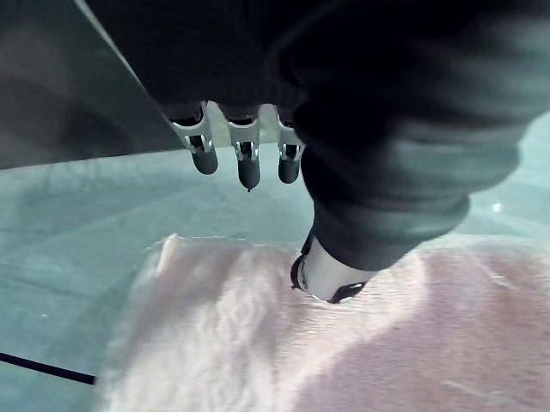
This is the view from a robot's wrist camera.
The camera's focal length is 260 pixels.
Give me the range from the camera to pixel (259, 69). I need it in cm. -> 7
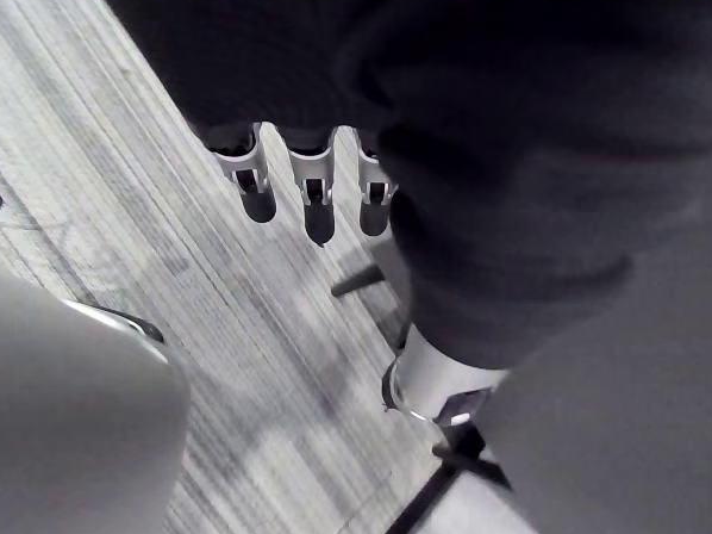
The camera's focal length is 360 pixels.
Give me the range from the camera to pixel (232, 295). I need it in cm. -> 62
